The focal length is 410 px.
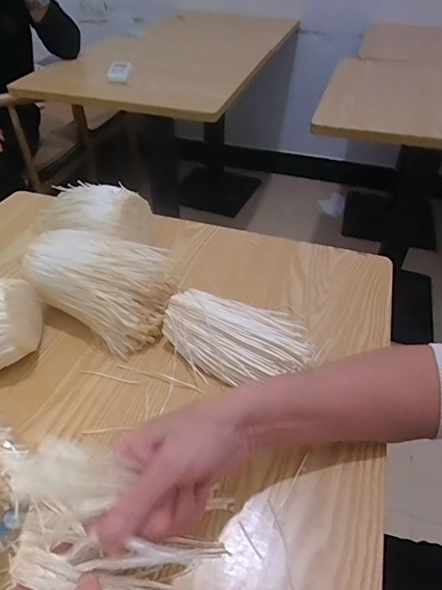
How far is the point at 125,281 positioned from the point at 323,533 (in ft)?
0.91

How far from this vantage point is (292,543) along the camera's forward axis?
11.88 inches

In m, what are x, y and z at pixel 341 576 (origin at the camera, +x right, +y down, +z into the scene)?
(0.084, 0.196, 0.284)

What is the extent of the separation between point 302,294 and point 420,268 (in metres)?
1.35

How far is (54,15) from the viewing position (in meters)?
1.25

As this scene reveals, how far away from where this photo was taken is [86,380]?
1.342 ft

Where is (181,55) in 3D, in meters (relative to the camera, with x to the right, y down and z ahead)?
(-0.128, -0.771, 1.313)

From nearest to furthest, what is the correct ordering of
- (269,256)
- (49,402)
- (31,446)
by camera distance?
(31,446) < (49,402) < (269,256)

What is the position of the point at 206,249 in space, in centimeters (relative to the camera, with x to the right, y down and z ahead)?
(-2.0, -6.2, 55.9)

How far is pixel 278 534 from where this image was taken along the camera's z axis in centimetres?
30.6

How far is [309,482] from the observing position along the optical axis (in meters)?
0.33

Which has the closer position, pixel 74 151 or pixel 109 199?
pixel 109 199

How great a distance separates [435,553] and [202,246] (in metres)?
0.49

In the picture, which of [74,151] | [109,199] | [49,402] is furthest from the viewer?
[74,151]

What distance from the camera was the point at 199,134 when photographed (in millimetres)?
2283

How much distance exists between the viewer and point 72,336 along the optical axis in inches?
17.66

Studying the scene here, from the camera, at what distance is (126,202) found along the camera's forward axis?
49.2 centimetres

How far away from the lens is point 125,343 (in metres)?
0.42

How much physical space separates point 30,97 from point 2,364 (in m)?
1.10

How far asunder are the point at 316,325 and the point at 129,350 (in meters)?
0.21

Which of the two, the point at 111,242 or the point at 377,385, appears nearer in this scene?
the point at 377,385

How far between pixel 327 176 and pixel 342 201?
0.18 m

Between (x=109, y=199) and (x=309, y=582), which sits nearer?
(x=309, y=582)
